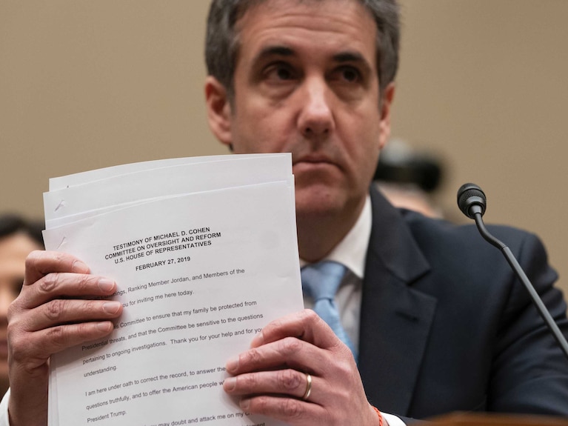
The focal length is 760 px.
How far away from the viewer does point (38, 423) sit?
5.75ft

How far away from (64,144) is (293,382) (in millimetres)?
3889

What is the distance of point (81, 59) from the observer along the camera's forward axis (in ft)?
16.5

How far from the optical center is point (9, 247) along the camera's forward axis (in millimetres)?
3483

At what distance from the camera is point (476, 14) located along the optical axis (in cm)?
580

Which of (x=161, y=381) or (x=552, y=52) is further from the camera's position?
(x=552, y=52)

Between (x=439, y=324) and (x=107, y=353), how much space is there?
1.10 metres

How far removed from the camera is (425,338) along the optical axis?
7.36 ft

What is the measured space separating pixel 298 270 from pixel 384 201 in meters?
1.15

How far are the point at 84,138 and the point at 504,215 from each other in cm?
306

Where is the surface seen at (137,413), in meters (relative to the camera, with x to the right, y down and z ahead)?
(-0.29, 0.39, 1.49)

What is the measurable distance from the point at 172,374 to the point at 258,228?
0.34 m

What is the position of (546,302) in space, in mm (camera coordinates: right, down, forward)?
(788, 269, 2309)

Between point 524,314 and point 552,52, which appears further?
point 552,52

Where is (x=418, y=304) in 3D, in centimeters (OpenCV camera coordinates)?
(41, 28, 232)

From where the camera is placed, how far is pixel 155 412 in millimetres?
1488

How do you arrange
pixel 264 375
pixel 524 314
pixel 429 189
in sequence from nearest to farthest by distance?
1. pixel 264 375
2. pixel 524 314
3. pixel 429 189

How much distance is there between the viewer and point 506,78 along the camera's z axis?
572cm

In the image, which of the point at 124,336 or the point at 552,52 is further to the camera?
the point at 552,52

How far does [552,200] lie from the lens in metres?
5.64

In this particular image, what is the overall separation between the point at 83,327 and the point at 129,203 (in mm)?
269

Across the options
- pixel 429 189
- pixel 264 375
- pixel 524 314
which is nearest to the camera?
pixel 264 375

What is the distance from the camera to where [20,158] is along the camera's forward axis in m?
4.95
